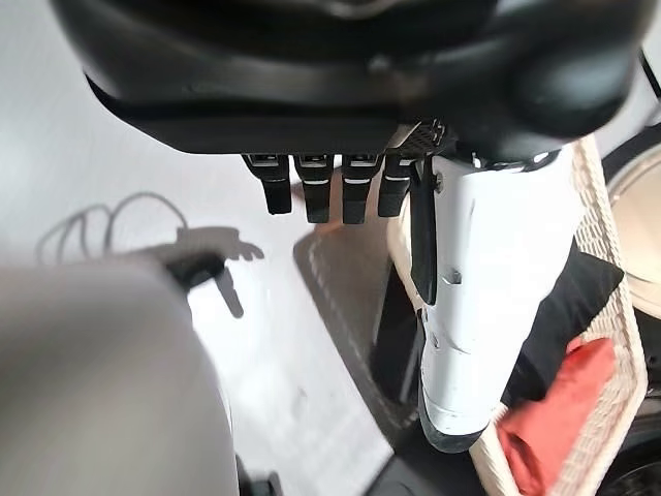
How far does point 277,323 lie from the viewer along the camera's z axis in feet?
2.014

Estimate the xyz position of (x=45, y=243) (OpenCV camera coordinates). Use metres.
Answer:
(-0.430, -0.001, 0.490)

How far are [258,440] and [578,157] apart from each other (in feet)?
2.102

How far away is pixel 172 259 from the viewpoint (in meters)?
0.557

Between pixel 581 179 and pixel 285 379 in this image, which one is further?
pixel 285 379

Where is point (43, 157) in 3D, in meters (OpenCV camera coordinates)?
(-0.444, -0.129, 0.501)

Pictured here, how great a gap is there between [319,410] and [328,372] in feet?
0.227

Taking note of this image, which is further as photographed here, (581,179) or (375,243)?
(375,243)

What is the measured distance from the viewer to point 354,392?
2.173 ft

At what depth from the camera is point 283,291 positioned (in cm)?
62.6

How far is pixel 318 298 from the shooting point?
654 mm

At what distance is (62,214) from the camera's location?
0.502m

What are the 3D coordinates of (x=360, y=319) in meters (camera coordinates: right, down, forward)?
(0.044, 0.157, 0.687)

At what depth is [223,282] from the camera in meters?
0.584

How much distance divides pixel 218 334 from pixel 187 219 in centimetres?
20.3

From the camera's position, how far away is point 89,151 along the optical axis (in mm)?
527

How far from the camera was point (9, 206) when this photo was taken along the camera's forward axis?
478mm

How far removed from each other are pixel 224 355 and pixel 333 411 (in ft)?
0.768

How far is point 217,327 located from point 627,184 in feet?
2.453

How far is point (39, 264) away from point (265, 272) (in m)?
0.327
